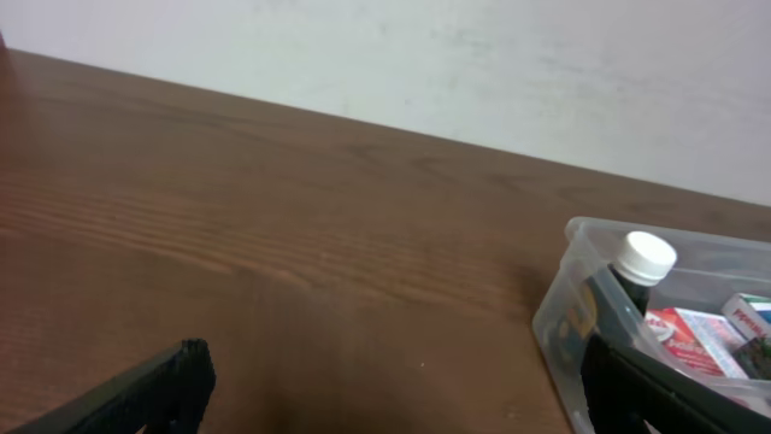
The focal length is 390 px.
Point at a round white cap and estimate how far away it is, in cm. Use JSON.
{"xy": [646, 258], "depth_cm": 23.5}
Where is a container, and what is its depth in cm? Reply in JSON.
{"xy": [721, 269], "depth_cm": 32.6}
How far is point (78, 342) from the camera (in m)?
0.237
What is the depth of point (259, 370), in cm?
24.7
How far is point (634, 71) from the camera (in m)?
0.538
